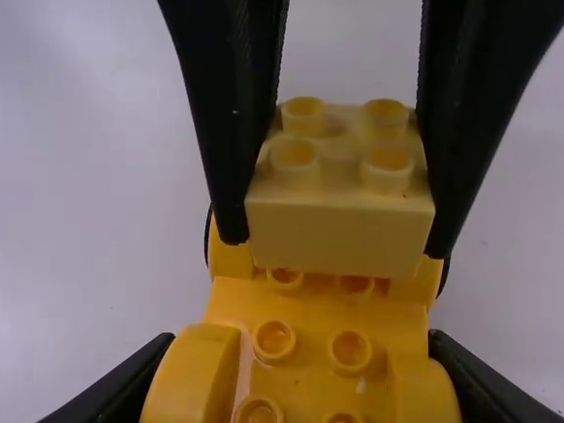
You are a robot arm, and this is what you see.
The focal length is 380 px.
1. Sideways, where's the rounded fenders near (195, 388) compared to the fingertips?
19 mm left
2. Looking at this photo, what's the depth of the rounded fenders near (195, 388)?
About 68 mm
